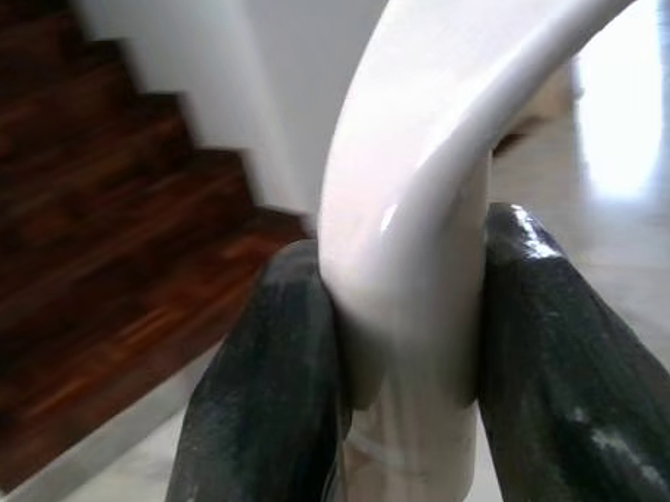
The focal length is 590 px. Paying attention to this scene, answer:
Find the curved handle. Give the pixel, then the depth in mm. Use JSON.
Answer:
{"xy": [429, 202], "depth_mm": 62}

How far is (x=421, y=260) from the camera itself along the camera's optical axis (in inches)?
2.56

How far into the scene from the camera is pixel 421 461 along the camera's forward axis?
9.2 cm

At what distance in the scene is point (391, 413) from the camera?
0.082 meters

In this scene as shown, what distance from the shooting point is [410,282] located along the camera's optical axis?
6.7 cm

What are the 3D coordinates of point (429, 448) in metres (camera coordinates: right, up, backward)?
(0.015, -0.030, -0.090)

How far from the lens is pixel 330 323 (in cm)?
7.2

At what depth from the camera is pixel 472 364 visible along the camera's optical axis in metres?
0.079

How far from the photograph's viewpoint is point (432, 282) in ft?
0.220

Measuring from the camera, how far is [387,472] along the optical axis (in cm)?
9.3
